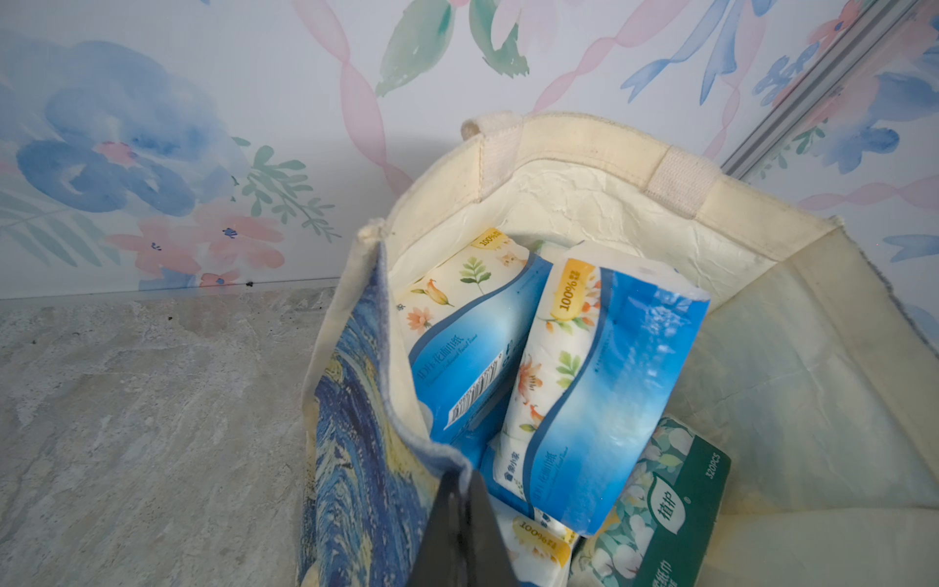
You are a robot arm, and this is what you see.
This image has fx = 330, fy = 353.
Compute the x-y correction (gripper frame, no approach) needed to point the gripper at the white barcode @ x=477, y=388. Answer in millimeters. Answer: Move the gripper 8 millimeters right and 32 millimeters down.
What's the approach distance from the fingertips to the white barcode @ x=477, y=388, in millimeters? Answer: Estimated 75 millimeters.
